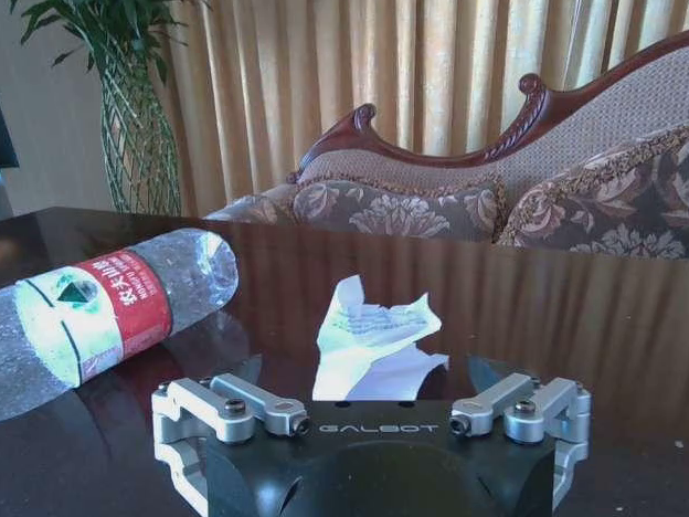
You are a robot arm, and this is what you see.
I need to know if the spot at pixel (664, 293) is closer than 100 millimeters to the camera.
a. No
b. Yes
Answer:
a
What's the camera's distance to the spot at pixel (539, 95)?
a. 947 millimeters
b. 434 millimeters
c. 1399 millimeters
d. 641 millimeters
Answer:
c
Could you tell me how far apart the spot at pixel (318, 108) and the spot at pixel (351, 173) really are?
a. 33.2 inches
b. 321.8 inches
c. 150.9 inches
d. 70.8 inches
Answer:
a
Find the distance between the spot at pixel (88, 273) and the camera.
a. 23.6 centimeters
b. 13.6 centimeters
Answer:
a
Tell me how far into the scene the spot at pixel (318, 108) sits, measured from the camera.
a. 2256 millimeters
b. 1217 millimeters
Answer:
a
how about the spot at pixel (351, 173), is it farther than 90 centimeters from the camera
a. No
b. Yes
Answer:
b
